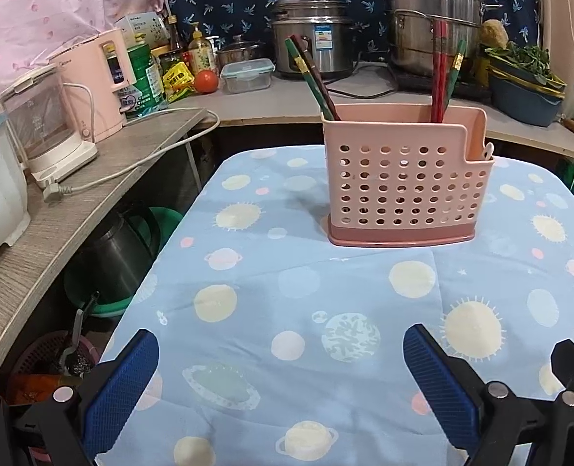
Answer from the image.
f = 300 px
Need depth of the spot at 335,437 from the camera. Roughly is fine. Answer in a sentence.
It's roughly 7 in from the lens.
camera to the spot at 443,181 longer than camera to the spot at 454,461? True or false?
True
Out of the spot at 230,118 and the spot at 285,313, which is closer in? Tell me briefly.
The spot at 285,313, it seems.
